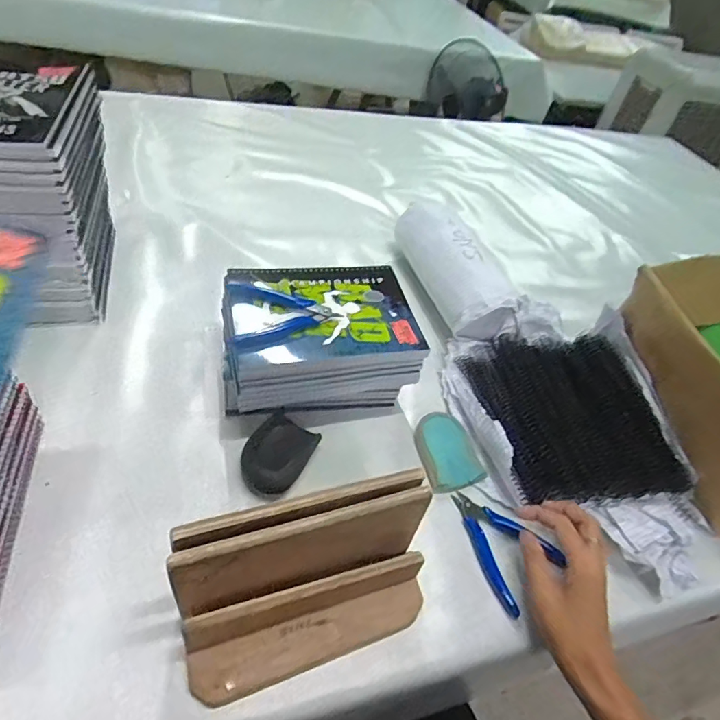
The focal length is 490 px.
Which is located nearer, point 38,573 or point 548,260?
point 38,573

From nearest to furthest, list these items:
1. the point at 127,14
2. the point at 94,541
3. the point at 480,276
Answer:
the point at 94,541
the point at 480,276
the point at 127,14

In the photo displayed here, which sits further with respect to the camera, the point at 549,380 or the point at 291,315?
the point at 549,380

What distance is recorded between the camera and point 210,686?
14.43 inches

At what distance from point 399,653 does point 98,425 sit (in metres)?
0.366

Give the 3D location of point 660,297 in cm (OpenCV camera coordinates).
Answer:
(34.3, -7.2, 56.1)

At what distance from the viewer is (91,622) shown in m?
0.388

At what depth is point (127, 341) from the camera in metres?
0.589

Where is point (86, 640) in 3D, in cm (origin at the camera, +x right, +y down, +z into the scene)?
(-21.2, 21.8, 38.0)

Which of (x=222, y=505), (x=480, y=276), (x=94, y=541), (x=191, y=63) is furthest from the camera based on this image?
(x=191, y=63)

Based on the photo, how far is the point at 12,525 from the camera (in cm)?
42.2

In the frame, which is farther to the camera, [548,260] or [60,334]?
[548,260]

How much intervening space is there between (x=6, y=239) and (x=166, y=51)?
217.7cm

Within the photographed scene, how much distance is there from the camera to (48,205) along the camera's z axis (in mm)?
487

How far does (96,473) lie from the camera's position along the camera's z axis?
470mm

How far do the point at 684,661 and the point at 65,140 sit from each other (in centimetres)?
149.5

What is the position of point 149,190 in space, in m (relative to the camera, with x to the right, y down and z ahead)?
(-0.340, -0.274, 0.792)

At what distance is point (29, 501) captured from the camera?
0.441m

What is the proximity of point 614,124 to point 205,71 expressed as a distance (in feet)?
5.648

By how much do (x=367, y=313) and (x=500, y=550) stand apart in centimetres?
27.6

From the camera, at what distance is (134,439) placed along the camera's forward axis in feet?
1.655

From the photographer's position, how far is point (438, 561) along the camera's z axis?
47.4 centimetres

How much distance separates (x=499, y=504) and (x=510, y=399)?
13.5 cm
